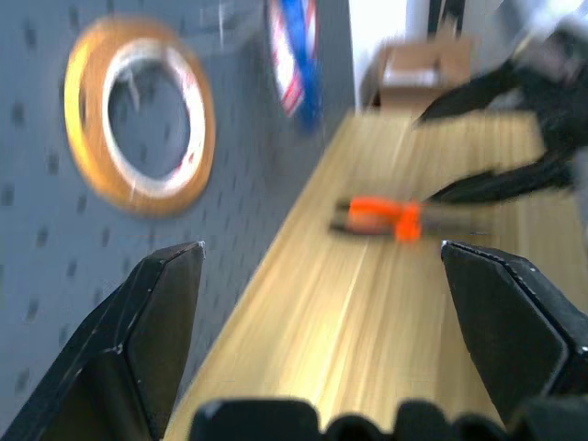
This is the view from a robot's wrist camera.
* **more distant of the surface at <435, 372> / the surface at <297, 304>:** The surface at <297, 304>.
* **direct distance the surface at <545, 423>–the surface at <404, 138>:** 51 centimeters.
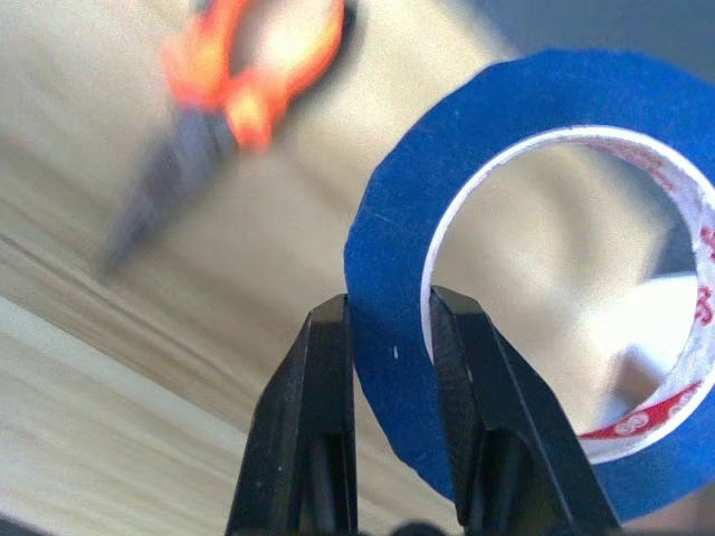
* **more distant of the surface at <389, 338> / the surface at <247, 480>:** The surface at <389, 338>.
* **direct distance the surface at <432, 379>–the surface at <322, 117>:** 13 centimeters.
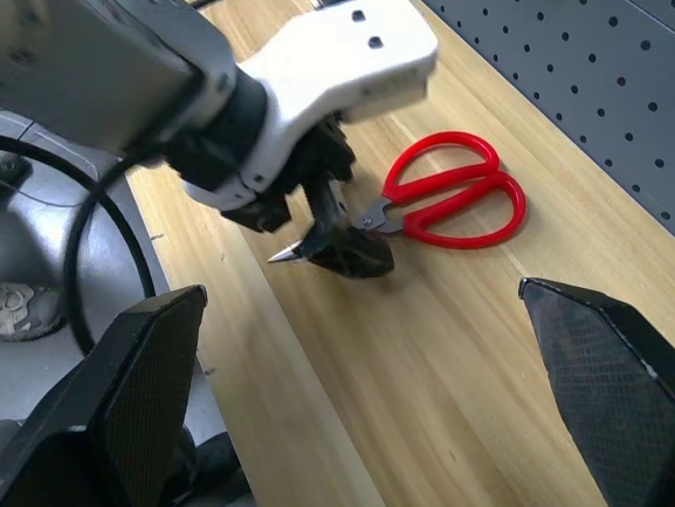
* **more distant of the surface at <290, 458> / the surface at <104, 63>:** The surface at <290, 458>.
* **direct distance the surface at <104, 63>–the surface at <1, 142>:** 8 centimeters.
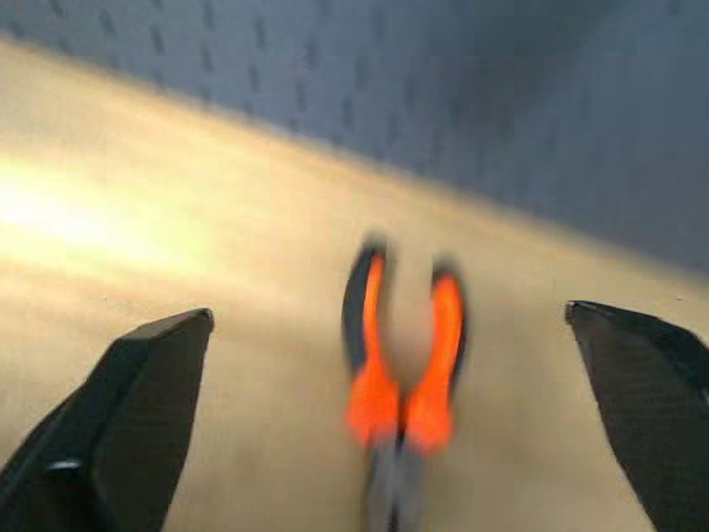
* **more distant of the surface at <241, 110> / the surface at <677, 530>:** The surface at <241, 110>.
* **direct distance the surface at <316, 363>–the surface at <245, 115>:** 14 centimeters.
